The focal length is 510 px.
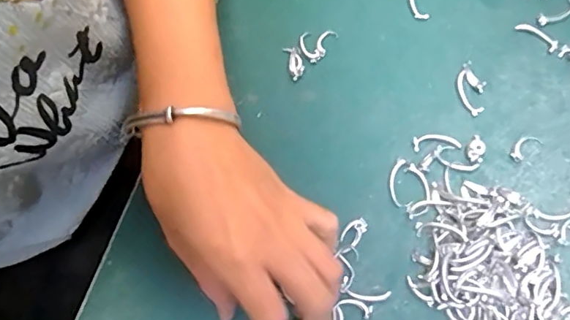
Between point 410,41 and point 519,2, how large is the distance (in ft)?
0.27

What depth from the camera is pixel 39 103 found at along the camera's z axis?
0.25 meters

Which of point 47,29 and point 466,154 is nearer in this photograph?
point 47,29

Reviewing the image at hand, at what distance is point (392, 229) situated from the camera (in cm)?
31.5

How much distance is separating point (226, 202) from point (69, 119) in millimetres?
109

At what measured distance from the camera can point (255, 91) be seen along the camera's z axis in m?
0.33

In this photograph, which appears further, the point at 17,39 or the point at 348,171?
the point at 348,171

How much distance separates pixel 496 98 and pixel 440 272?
12.3 centimetres

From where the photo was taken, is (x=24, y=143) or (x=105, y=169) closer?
(x=24, y=143)

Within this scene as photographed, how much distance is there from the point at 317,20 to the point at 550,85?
6.34 inches

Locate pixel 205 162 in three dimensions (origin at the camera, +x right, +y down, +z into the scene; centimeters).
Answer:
(-3.9, 0.1, 24.8)

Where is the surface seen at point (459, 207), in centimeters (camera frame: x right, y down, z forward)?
(10.5, 2.9, 31.0)

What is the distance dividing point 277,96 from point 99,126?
11.4 centimetres

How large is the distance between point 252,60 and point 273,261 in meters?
0.15

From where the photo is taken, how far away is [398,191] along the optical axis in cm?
31.9

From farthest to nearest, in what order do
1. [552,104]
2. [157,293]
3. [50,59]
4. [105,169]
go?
[105,169] → [552,104] → [157,293] → [50,59]

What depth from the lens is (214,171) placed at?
24.7cm

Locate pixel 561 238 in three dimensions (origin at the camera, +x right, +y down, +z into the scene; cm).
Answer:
(16.7, 4.7, 31.3)

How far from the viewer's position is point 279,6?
348 millimetres

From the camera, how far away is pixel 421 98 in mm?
338

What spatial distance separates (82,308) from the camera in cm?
29.6

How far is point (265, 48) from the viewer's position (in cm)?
34.0

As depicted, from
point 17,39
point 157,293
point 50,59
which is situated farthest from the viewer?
point 157,293
